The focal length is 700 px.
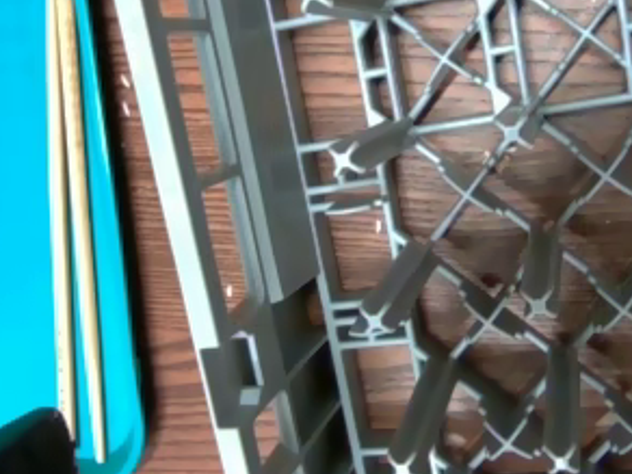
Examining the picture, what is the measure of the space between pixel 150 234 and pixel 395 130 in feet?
0.477

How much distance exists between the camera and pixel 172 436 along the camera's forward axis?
384 millimetres

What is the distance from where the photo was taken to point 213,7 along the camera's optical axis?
0.833 ft

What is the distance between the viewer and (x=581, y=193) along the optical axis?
0.275 meters

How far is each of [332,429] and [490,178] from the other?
13.4cm

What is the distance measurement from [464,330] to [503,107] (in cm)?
10.0

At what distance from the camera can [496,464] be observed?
1.034 ft

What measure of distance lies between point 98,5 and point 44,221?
113 millimetres

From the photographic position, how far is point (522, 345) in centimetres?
30.2

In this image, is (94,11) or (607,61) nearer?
(607,61)

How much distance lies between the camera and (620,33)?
9.88 inches

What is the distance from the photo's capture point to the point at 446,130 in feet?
0.927

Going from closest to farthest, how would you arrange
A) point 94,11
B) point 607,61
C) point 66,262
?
point 607,61 → point 94,11 → point 66,262

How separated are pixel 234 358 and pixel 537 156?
143 mm

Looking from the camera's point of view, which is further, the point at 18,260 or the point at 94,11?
the point at 18,260

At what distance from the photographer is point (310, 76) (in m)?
0.303

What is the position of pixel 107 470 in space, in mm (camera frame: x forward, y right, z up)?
(388, -106, -120)

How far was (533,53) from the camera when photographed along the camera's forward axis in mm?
266

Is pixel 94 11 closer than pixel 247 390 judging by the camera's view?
No

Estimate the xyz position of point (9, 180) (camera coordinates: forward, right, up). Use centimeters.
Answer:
(37.8, -15.3, 2.9)

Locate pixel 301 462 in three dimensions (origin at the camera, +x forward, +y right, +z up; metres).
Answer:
(0.288, -0.004, -0.089)

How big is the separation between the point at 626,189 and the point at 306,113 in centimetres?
13.8

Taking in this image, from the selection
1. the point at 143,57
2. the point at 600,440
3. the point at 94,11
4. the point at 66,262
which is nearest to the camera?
the point at 143,57
